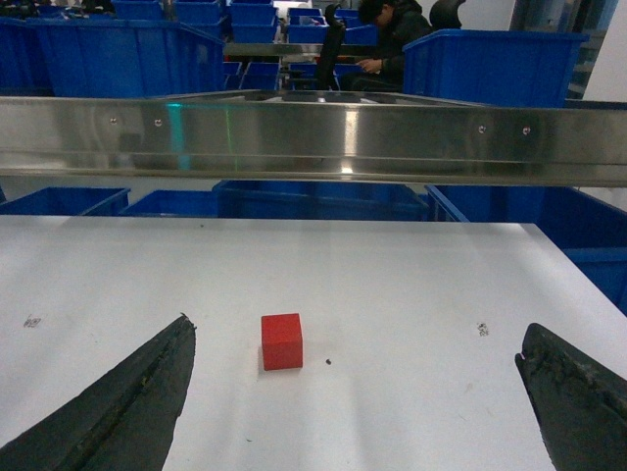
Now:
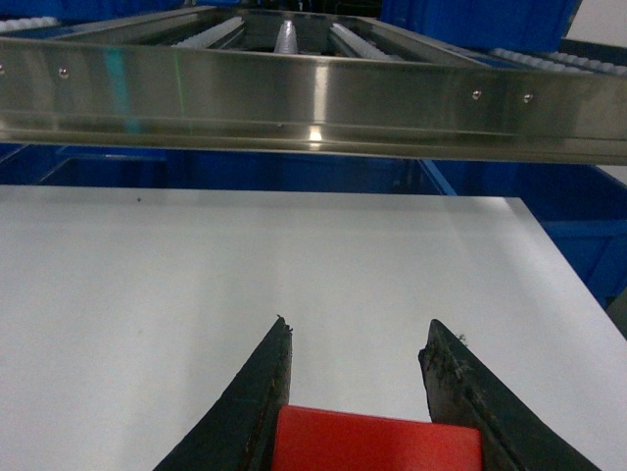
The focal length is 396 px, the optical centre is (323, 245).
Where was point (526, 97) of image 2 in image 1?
[525, 130]
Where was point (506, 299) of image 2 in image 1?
[522, 298]
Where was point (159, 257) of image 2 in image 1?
[220, 265]
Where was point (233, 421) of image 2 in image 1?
on the gripper
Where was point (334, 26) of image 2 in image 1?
[361, 100]
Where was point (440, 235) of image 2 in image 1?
[461, 251]
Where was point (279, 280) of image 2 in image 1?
[321, 281]
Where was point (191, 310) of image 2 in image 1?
[248, 302]
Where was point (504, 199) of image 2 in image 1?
[518, 224]
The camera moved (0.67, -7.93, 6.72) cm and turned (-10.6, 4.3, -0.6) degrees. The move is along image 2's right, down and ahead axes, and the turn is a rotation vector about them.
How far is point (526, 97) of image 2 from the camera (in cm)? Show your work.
Match in image 1: (525, 130)
Lens distortion: small
Without the rotation = (525, 130) rotated by (10.6, -4.3, 0.6) degrees = (504, 53)
Parallax in y = 53 - 97 = -44 px
Pixels from centre = 53 - 245 = -192 px
Depth = (focal length * move down - pixels from centre * move ahead) / parallax = (396 * (-7.93) - (-192) * 6.72) / (-44) = (-3140.28 - (-1290.24)) / (-44) = -1850.04 / (-44) = 42.0 cm
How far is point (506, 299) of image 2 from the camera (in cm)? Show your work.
Match in image 1: (522, 298)
Lens distortion: small
Without the rotation = (522, 298) rotated by (10.6, -4.3, 0.6) degrees = (484, 226)
Parallax in y = 226 - 299 = -73 px
Pixels from centre = 226 - 245 = -19 px
Depth = (focal length * move down - pixels from centre * move ahead) / parallax = (396 * (-7.93) - (-19) * 6.72) / (-73) = (-3140.28 - (-127.68)) / (-73) = -3012.6 / (-73) = 41.3 cm
